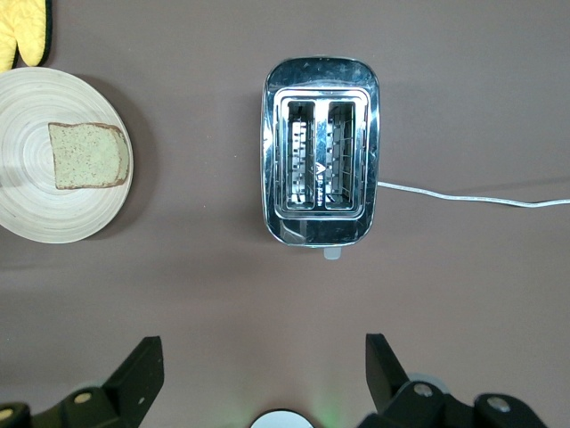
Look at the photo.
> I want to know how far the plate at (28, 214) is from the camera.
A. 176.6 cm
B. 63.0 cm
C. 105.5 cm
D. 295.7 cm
B.
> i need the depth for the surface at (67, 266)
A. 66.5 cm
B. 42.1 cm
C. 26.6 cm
A.
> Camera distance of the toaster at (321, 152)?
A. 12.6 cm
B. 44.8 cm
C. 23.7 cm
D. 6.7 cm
B.
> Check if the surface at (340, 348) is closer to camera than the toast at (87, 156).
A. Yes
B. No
B.
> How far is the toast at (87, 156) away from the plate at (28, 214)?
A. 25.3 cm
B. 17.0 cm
B.
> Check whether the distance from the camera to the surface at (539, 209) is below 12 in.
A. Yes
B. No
B.
